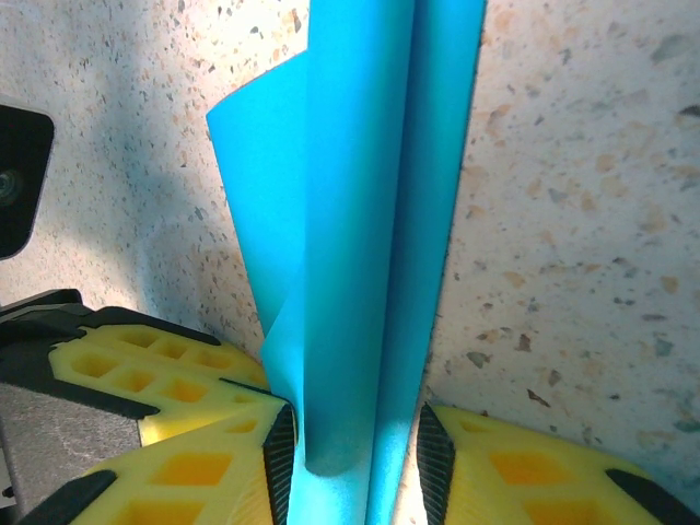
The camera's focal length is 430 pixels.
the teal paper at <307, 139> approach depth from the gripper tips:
0.6in
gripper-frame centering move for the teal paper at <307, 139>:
0.4in to the left; 2.3in up
